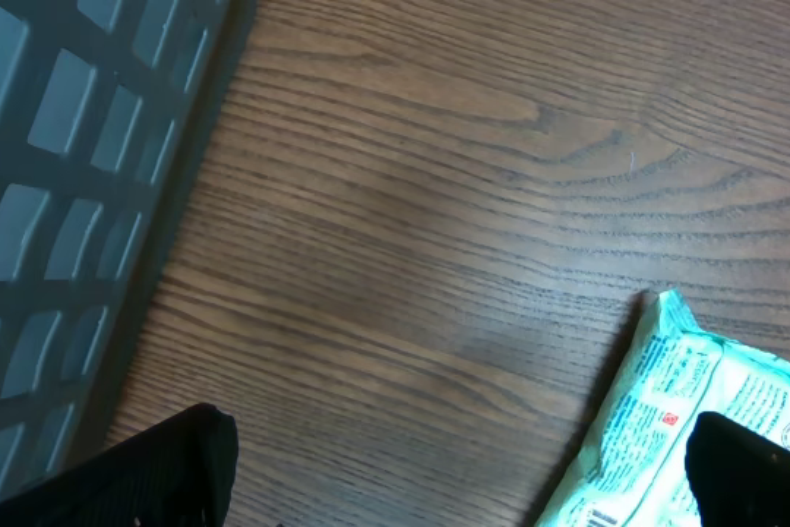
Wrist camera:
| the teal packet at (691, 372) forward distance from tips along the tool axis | 7.6 centimeters |
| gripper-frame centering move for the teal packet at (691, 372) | 9.1 centimeters right and 4.6 centimeters down |
